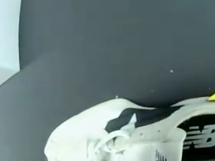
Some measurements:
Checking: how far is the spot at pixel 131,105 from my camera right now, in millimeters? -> 220 mm.
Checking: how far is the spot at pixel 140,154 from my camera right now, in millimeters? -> 125 mm.
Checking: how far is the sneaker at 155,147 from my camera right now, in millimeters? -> 114 mm.
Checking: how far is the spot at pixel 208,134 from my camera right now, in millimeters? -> 163 mm.
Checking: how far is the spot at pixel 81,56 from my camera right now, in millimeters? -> 264 mm.
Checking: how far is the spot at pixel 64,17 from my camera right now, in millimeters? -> 287 mm.
